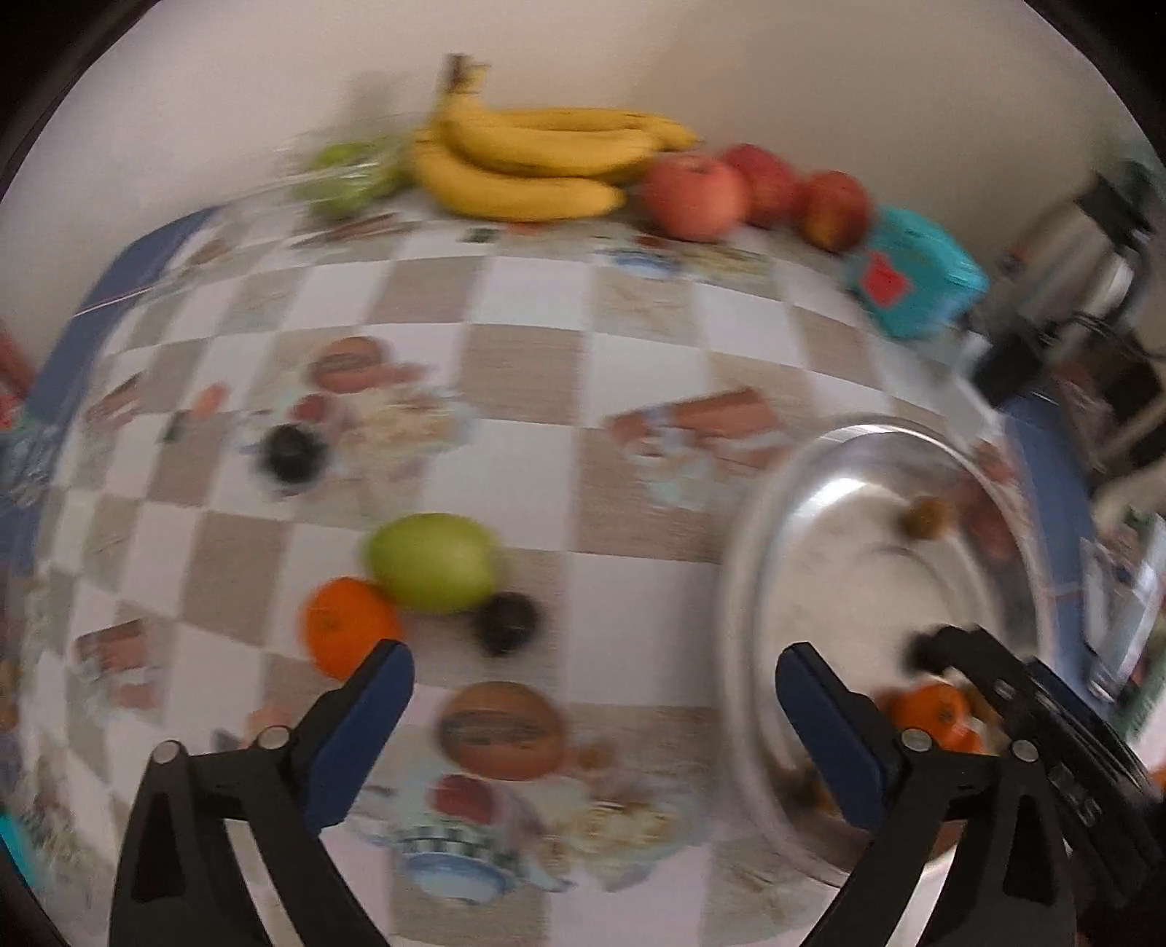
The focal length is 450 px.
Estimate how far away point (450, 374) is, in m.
0.214
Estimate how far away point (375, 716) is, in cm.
8.3
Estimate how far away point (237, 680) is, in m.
0.147
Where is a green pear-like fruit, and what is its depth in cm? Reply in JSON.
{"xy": [431, 564], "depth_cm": 14.5}
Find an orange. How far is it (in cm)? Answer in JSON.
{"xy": [346, 616], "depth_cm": 13.6}
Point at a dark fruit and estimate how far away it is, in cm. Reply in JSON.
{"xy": [508, 619], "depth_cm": 15.3}
